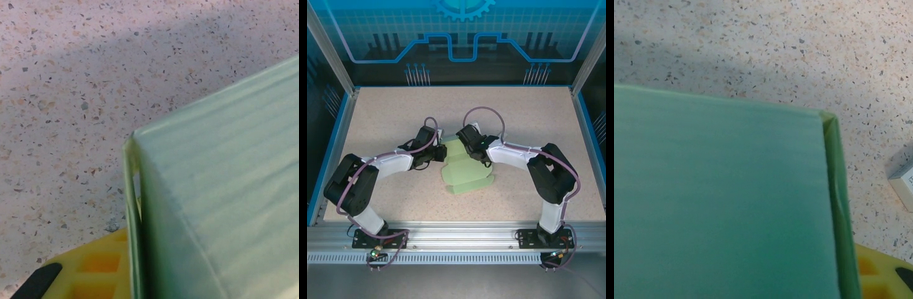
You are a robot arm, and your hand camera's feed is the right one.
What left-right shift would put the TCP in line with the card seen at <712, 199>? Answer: Best guess: 0.8in left.
